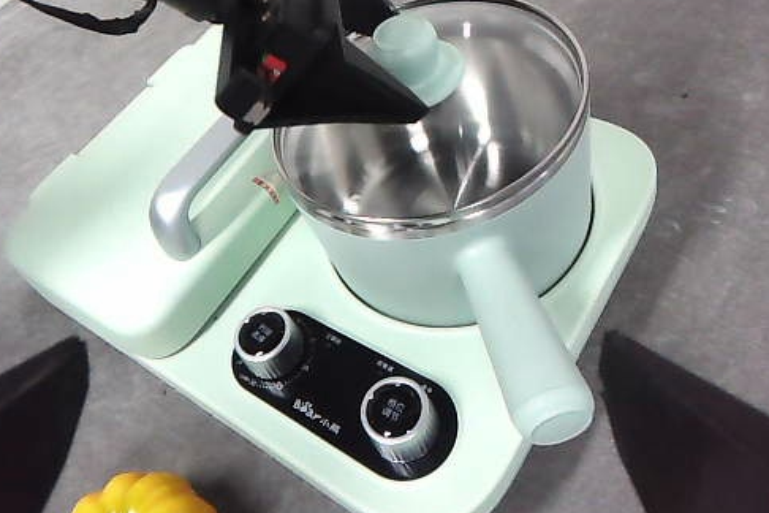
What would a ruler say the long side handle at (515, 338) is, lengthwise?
Roughly 3.4 in.
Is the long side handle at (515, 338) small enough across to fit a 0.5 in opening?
No.
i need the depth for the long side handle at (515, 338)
Roughly 11.3 in.
